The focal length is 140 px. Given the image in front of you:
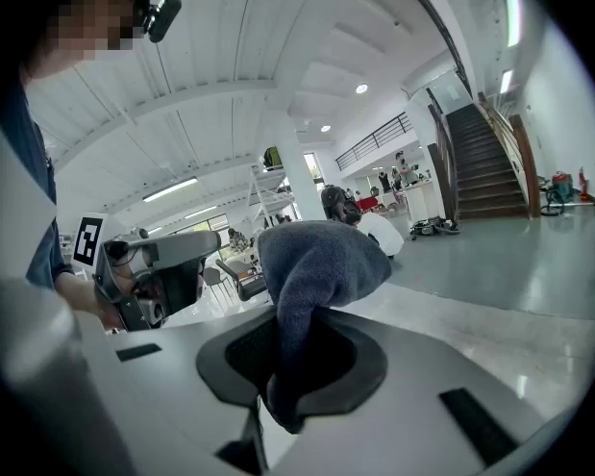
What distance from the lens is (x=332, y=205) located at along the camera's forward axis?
2450mm

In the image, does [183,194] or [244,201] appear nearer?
[183,194]

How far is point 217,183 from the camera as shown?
3.65 m

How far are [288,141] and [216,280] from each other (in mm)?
2955

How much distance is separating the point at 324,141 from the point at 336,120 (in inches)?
53.17

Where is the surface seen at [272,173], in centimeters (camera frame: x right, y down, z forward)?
(-35.9, -92.1, 195.4)

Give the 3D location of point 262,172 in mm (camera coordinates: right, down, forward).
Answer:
(-467, -878, 1822)

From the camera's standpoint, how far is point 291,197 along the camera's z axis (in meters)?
2.04

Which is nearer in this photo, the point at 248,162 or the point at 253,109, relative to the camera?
the point at 253,109

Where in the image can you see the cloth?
(315, 273)

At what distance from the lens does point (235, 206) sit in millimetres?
5554

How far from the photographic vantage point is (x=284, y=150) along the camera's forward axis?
1683mm

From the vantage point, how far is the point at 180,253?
12.5cm

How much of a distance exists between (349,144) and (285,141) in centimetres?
633.8

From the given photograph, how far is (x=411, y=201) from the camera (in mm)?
1972

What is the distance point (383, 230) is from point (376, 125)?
616.3 cm

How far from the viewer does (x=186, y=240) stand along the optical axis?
0.428 feet

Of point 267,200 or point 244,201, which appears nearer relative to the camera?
point 267,200
